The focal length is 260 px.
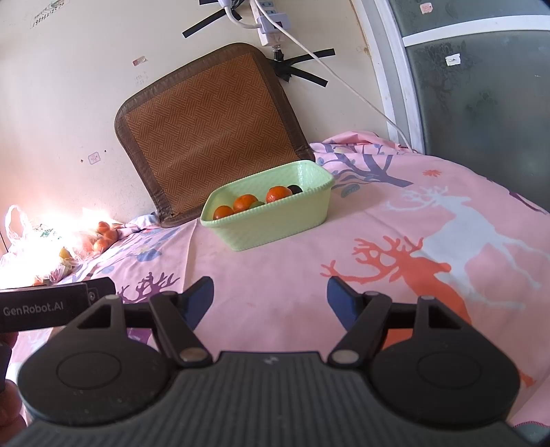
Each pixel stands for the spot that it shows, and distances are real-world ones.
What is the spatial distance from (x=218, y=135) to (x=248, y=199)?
23.5 centimetres

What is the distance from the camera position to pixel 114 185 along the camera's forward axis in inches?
22.03

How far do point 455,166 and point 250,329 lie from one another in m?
0.396

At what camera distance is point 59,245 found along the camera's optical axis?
47.4cm

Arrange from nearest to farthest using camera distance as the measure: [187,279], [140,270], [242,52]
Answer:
[187,279], [140,270], [242,52]

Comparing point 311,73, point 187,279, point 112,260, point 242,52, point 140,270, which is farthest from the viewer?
point 311,73

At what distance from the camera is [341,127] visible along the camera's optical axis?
60.1cm

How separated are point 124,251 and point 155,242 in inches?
3.48

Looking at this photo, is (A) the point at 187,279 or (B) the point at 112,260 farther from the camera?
(B) the point at 112,260

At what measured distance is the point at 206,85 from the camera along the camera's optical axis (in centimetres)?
49.6

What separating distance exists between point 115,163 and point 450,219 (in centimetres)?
67.1

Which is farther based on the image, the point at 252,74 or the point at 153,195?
the point at 153,195

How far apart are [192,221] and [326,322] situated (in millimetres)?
345

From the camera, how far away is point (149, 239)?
0.482 m

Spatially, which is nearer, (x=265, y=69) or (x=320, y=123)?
(x=265, y=69)

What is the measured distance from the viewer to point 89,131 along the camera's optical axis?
1.616ft

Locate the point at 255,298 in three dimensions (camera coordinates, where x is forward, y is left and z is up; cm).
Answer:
(23.6, 1.3, -7.3)

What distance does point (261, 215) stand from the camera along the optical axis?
289mm

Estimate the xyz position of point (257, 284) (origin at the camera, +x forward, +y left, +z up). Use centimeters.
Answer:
(25.4, 1.3, -6.3)

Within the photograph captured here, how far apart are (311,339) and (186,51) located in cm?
60.1

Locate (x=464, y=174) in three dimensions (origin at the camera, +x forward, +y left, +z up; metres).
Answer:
(0.306, -0.299, 0.072)

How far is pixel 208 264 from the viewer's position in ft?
1.033

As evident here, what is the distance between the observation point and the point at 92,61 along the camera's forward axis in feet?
1.389
